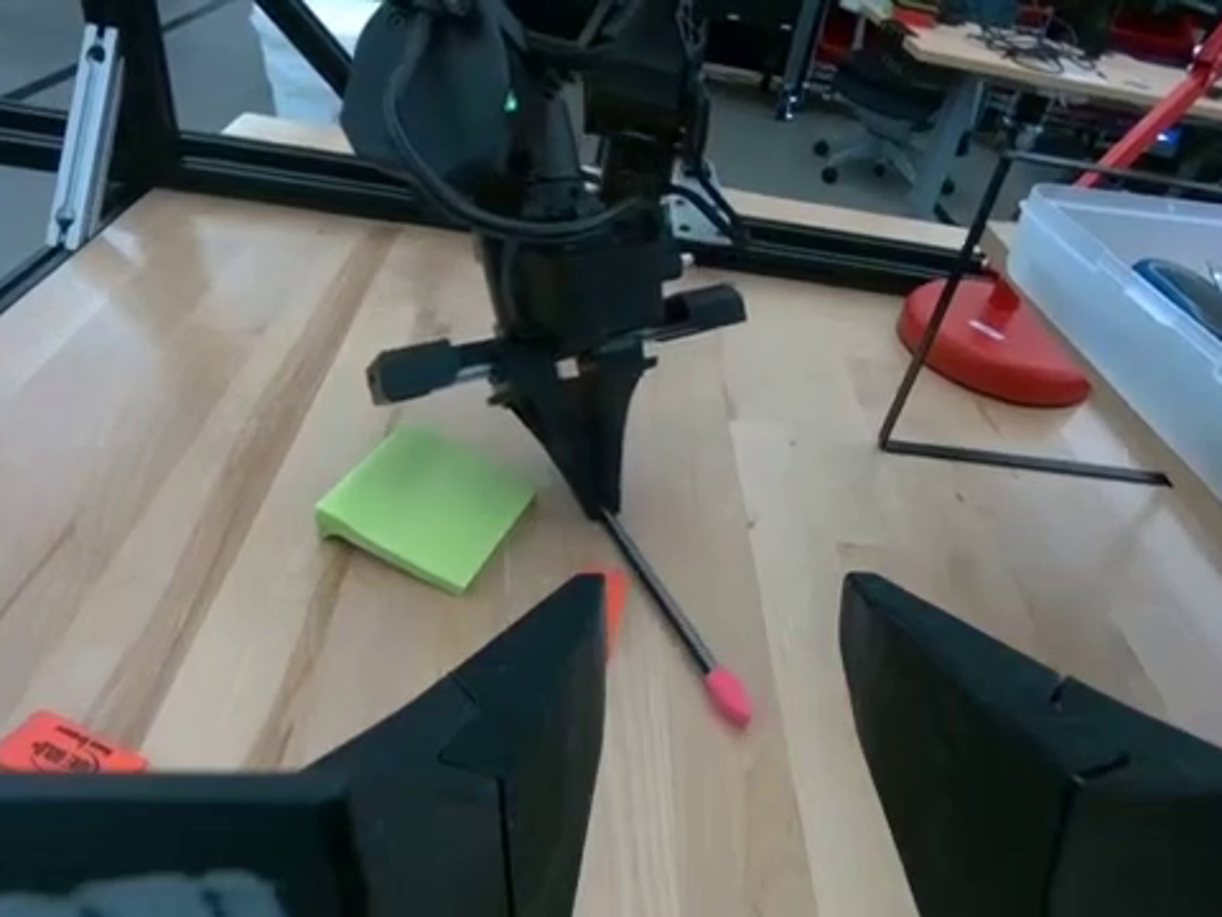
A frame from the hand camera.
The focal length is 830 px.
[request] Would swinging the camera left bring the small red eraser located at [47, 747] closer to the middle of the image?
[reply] yes
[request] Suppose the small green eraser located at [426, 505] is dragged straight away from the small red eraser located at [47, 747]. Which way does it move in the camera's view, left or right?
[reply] right
